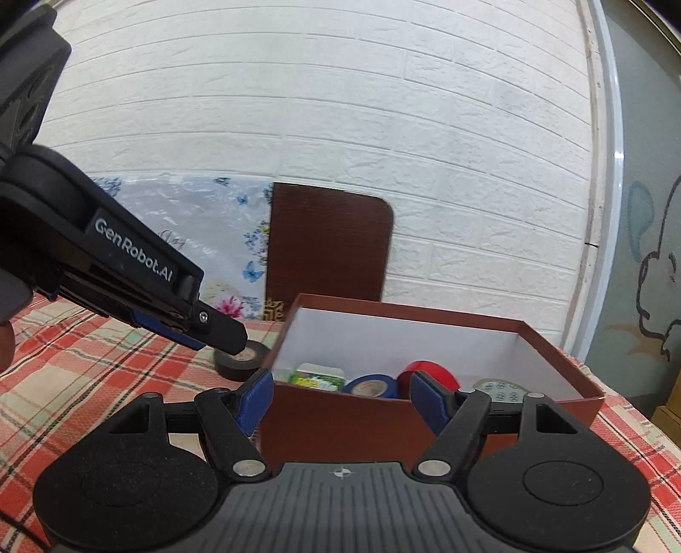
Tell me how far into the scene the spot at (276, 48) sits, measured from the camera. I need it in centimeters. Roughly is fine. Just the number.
43
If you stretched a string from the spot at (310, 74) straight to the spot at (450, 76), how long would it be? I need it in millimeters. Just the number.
258
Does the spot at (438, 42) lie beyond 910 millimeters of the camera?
No.
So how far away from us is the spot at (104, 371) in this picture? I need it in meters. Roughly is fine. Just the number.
0.28
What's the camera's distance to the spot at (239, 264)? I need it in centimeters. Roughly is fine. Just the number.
51
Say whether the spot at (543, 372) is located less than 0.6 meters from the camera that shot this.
Yes.
